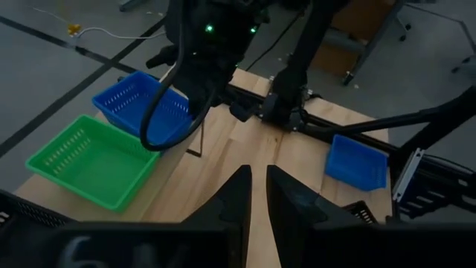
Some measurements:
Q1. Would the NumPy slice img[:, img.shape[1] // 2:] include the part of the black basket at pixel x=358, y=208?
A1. yes

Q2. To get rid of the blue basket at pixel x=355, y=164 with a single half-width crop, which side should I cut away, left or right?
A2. right

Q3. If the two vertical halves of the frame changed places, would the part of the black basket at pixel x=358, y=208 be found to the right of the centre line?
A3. no

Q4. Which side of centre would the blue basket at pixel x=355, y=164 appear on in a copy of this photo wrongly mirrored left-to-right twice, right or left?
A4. right

